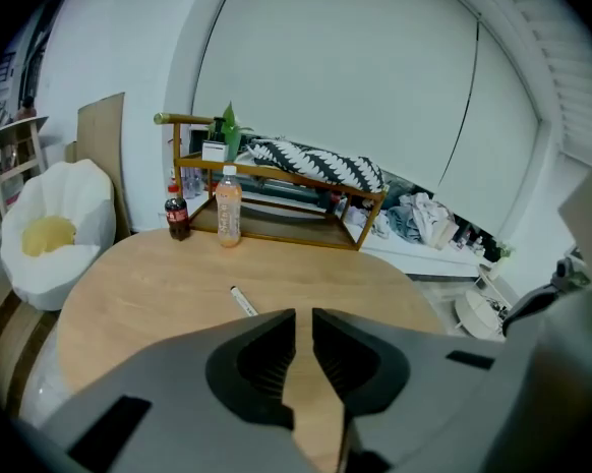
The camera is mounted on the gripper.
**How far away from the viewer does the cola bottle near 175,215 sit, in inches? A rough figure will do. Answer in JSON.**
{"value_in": 14}

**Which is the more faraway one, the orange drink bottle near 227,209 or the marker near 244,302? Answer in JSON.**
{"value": "orange drink bottle"}

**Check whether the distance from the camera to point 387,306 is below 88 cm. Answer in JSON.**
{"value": true}

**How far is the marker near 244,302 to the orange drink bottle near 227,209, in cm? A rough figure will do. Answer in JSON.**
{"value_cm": 23}

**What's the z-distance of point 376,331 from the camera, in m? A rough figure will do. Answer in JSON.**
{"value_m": 0.06}

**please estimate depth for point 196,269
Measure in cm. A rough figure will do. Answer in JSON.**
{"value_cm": 35}

